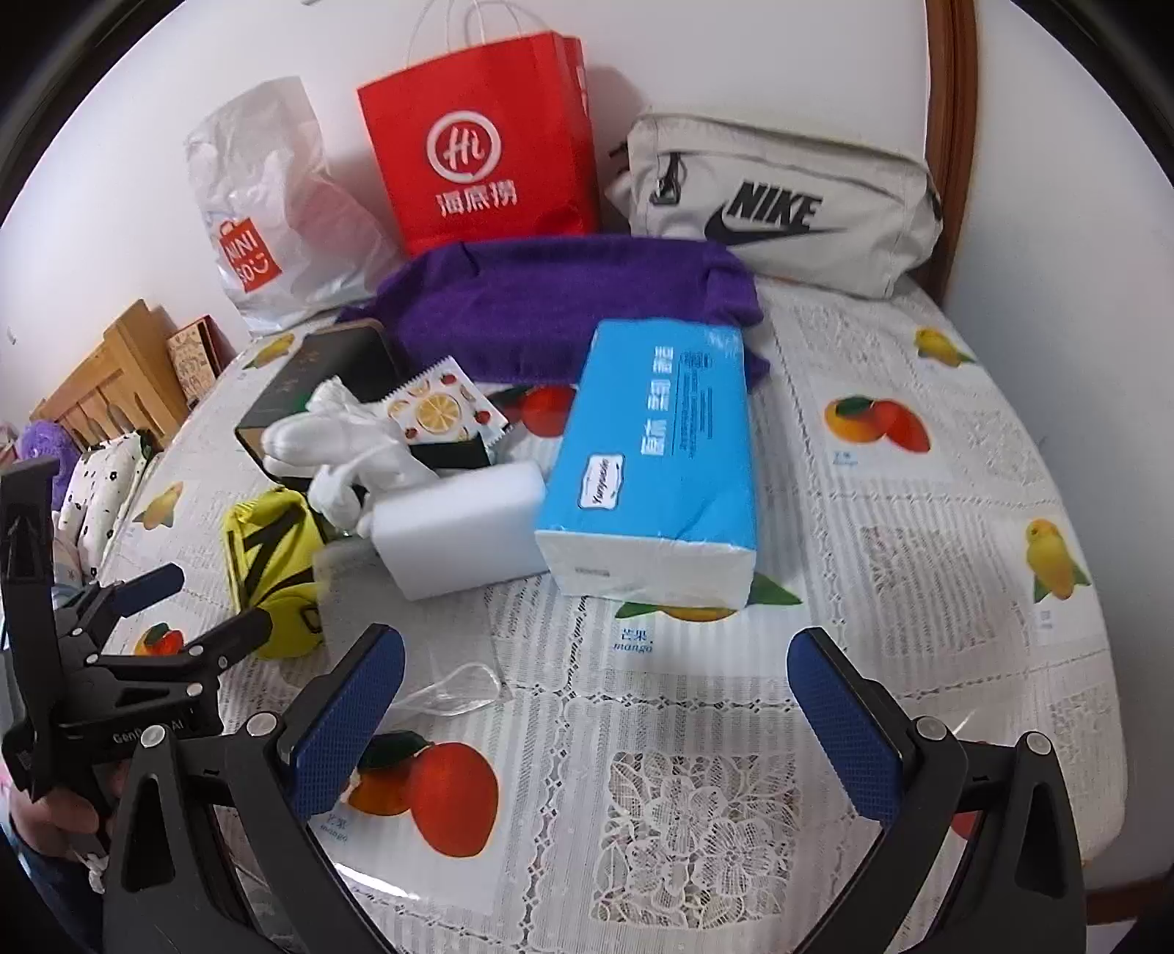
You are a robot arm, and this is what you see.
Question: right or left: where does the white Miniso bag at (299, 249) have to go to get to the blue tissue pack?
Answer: right

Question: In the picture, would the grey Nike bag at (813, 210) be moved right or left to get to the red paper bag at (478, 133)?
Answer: left

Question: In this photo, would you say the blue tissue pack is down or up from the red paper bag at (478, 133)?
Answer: down

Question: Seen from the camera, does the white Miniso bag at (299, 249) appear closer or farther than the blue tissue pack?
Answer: farther

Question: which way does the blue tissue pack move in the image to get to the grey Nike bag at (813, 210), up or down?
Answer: up

